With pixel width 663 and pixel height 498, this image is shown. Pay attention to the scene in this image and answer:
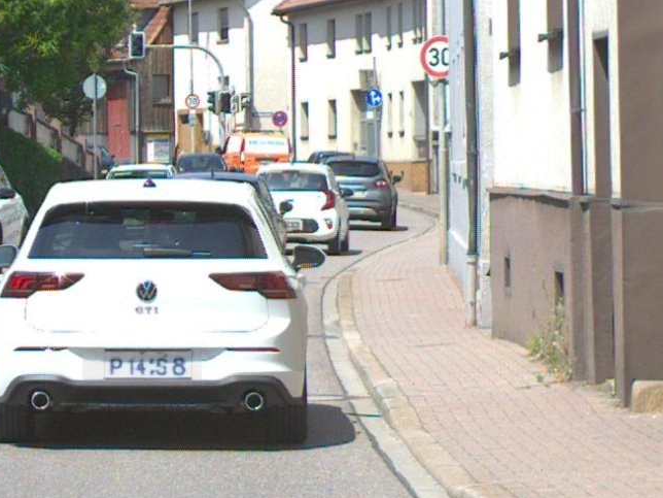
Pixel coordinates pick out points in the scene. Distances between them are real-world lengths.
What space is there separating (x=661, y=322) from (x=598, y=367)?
2101mm

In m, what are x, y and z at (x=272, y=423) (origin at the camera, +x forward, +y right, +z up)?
(18.74, -0.32, -0.92)

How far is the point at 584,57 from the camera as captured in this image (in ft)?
81.4

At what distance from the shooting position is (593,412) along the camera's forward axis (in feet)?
67.6

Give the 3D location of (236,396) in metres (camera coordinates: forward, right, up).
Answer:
(18.27, -0.49, -0.76)

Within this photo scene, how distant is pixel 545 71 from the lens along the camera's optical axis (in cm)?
2816

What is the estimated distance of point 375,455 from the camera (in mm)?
18701

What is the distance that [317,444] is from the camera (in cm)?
1874

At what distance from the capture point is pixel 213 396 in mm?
18324

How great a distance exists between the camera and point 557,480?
54.9ft

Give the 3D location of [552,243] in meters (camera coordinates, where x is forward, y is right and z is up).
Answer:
(27.13, 1.69, 0.04)

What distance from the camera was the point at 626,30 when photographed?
2184cm

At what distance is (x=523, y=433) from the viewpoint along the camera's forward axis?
1948 cm
